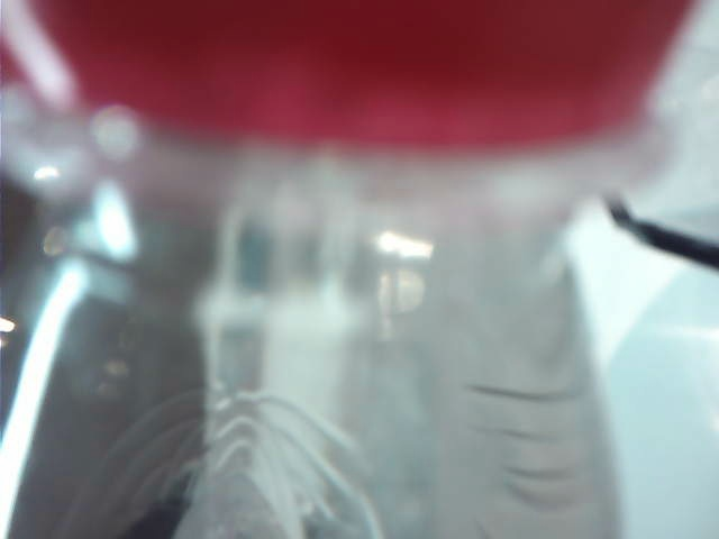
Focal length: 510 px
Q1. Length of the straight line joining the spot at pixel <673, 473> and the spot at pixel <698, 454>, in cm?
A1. Looks like 1.3 cm.

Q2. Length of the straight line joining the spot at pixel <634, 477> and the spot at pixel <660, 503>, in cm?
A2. Looks like 1.1 cm.

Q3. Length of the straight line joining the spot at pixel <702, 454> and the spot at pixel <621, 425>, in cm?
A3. Looks like 2.9 cm.

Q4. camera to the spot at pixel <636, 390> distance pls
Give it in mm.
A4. Approximately 174 mm.

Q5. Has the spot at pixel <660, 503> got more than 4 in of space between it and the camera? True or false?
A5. True

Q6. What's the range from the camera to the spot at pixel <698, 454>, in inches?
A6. Its depth is about 6.2 in.

